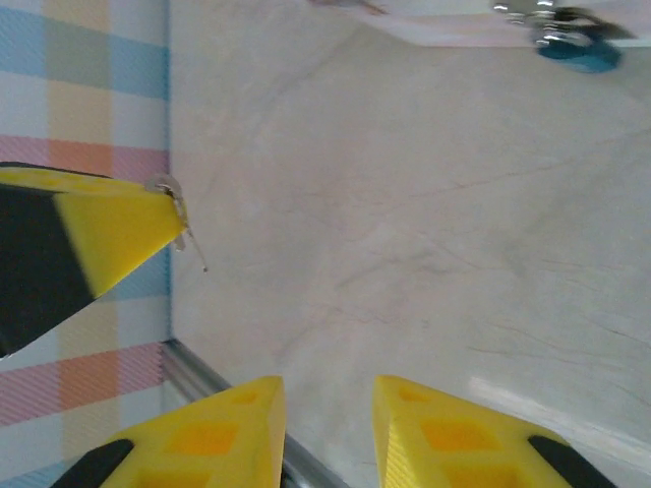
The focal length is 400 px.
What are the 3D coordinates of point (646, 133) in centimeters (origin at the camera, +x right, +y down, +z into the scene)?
(14.2, -4.9, 17.2)

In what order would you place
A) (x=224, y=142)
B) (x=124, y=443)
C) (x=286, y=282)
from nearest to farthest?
1. (x=124, y=443)
2. (x=286, y=282)
3. (x=224, y=142)

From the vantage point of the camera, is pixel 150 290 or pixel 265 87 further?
pixel 150 290

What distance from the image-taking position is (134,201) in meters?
0.135

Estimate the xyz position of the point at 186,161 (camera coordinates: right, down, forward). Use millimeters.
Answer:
(-200, -126, 595)

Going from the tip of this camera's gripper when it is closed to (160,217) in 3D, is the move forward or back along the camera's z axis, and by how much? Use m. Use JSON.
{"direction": "forward", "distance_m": 0.049}

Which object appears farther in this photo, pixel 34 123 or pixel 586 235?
pixel 34 123

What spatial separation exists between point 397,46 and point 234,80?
0.811ft

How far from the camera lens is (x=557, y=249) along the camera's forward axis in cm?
20.3

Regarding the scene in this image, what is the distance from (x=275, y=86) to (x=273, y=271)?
18.7 centimetres

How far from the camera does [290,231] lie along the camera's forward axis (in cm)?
38.9

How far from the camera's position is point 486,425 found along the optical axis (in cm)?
6.7

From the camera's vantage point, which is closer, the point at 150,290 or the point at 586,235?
the point at 586,235

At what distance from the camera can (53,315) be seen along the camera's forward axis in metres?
0.128

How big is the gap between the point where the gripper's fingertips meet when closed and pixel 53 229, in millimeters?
97

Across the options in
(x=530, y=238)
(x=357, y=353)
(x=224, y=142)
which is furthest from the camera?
(x=224, y=142)

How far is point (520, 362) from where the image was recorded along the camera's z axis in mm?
221

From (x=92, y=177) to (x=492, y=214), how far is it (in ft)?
0.664

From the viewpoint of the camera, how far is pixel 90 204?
0.408ft

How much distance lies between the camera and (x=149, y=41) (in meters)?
0.674

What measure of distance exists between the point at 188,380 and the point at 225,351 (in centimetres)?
15.8

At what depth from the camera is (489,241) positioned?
0.758 feet

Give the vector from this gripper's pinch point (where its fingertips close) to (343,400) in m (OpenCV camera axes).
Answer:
(0.018, 0.097, 0.248)

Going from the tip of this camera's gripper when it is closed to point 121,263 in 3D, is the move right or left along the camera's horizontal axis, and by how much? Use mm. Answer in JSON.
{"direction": "left", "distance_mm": 68}

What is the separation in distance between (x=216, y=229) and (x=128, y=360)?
0.361m

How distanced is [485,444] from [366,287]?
0.814 ft

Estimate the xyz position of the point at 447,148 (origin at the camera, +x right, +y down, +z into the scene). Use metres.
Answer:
(0.079, -0.060, 0.250)
